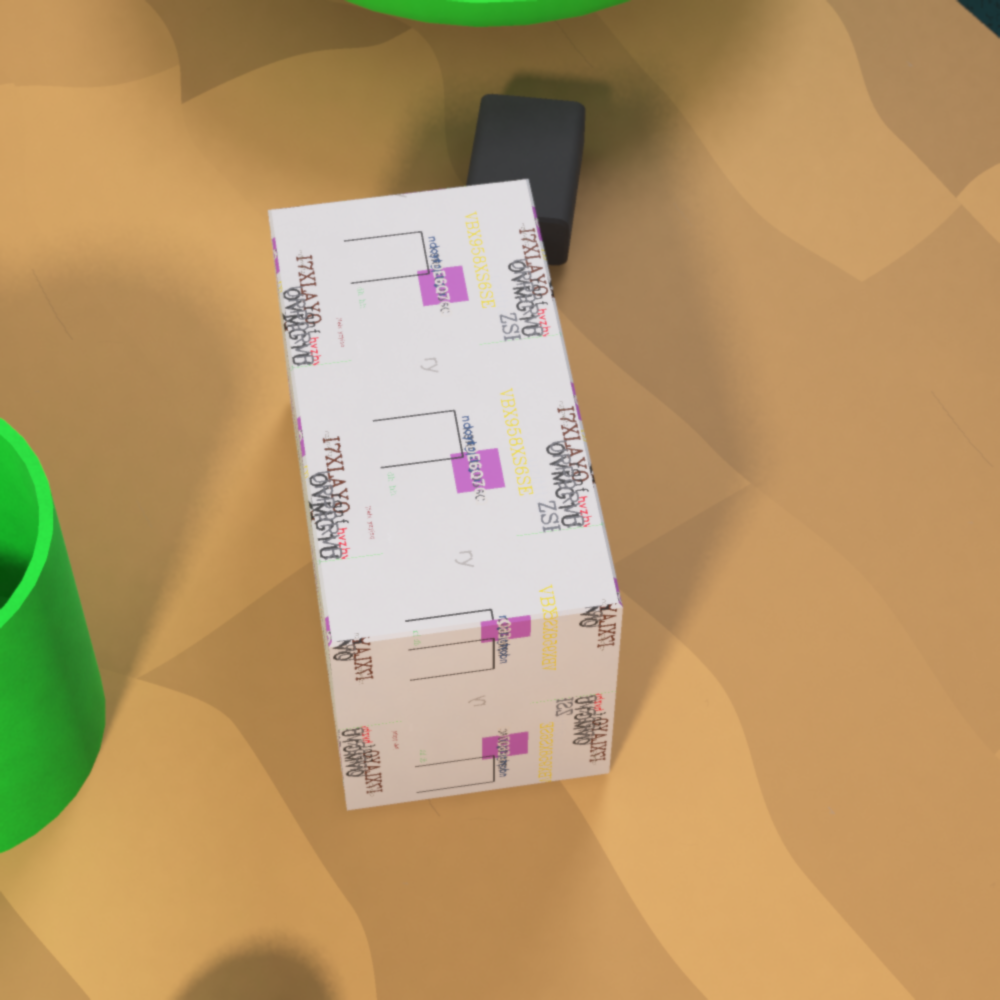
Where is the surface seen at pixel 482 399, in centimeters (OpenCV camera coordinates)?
(-0.4, -2.3, 54.6)

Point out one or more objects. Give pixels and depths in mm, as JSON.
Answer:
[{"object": "charger", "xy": [536, 155], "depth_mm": 664}]

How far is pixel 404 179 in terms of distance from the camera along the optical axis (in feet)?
2.25

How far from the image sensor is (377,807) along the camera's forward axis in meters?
0.57

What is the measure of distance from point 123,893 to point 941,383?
9.91 inches

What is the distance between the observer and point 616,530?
61.9cm

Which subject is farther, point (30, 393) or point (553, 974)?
point (30, 393)

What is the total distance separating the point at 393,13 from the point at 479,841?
244 mm

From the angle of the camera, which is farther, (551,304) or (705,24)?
(705,24)

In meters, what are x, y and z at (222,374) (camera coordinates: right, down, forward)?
(-0.074, -0.033, 0.646)

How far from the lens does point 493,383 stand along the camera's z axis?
549 millimetres

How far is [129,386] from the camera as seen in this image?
2.113ft

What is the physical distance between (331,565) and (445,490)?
1.22 inches

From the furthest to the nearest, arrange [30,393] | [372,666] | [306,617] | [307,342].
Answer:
1. [30,393]
2. [306,617]
3. [307,342]
4. [372,666]

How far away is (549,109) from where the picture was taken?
673 mm

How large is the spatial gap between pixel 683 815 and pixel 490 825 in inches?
1.79

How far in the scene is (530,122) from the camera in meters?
0.67

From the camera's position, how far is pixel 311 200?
2.232 ft
